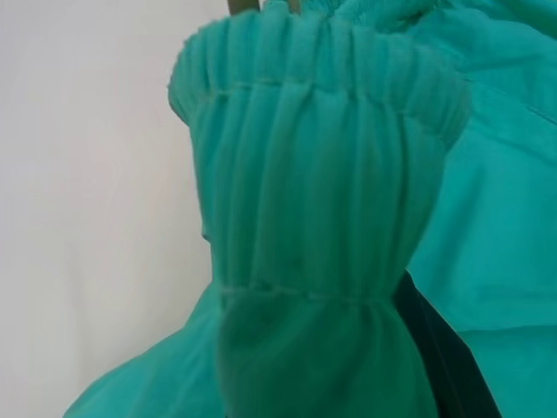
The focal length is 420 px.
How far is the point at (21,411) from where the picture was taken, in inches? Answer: 7.8 inches
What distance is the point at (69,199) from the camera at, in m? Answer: 0.248 meters
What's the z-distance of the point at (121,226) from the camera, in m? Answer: 0.226 meters
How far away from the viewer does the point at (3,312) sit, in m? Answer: 0.228 meters
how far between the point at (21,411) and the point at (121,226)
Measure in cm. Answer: 9.7 centimeters
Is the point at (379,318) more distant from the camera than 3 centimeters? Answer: yes
